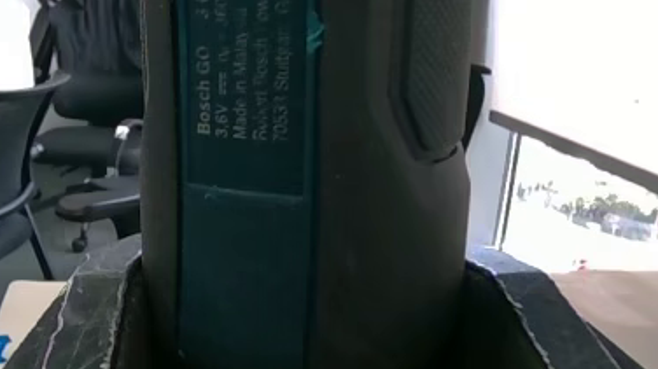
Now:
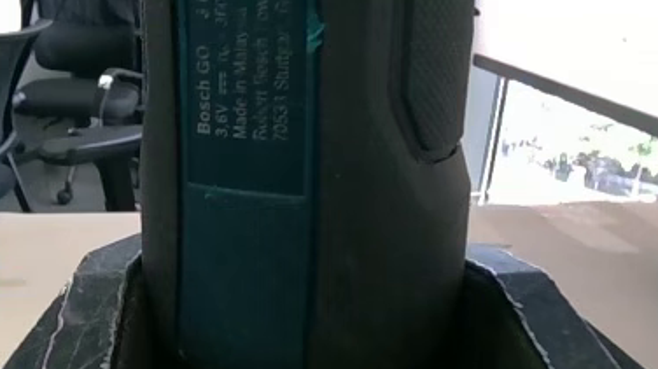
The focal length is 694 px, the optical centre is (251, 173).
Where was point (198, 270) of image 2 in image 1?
on the gripper
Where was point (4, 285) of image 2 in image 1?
hidden
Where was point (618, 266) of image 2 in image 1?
[631, 342]
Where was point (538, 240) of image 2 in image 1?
hidden
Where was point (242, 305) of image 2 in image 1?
on the gripper
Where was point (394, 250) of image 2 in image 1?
on the gripper
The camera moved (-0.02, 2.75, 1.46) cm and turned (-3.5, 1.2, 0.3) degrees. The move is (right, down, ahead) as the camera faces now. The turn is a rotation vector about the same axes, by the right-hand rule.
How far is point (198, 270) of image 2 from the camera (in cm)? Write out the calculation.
Same point in image 1: it moves with the camera, so can't triangulate
Depth by eye ≈ 7.1 cm
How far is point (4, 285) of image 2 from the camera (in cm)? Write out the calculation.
Same point in image 1: hidden, so can't triangulate
Depth by eye ≈ 51.4 cm
